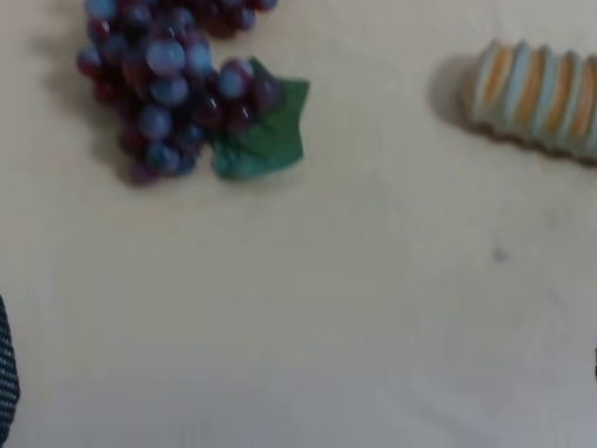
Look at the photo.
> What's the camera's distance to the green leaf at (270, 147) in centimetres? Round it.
~40 cm
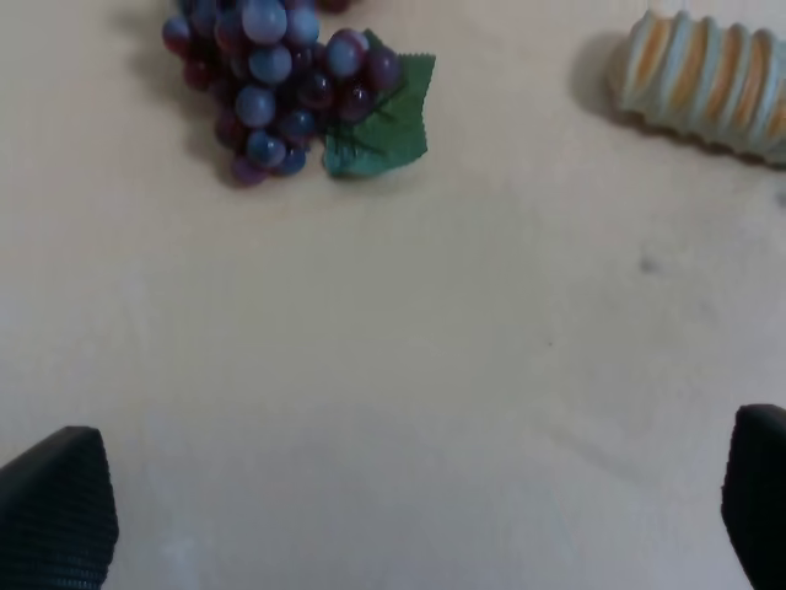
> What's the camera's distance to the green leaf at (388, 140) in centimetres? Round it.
~37 cm
